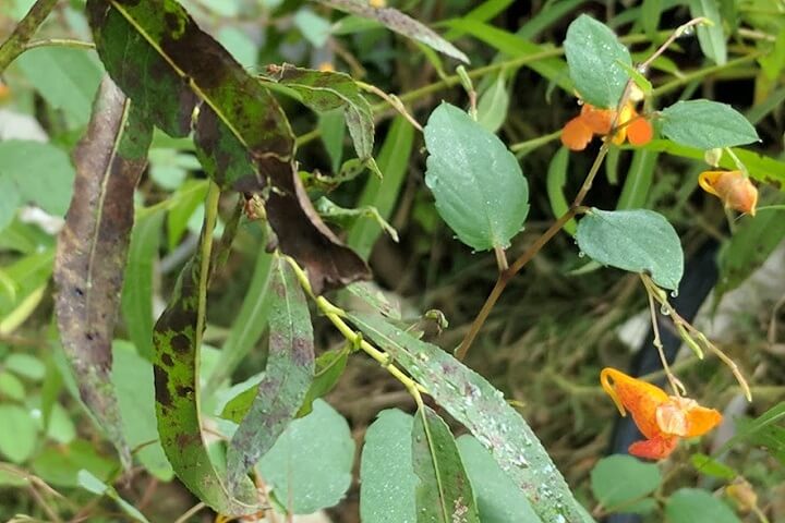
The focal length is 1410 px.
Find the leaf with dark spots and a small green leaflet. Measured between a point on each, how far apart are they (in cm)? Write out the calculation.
Leaf with dark spots: pixel (100, 251), depth ≈ 29.1 cm
Small green leaflet: pixel (277, 374), depth ≈ 28.9 cm
Gap across the image ≈ 4.4 cm
Depth gap = 29.1 - 28.9 = 0.2 cm
Distance = sqrt(gap across the image^2 + depth gap^2) = sqrt(4.4^2 + 0.2^2) = 4.4 cm
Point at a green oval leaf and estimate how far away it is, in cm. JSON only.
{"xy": [474, 180], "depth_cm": 32.4}
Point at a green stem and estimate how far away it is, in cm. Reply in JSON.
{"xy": [354, 336], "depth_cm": 31.7}
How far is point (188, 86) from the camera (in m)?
0.271
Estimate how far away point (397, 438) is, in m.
0.329
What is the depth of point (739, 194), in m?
0.354
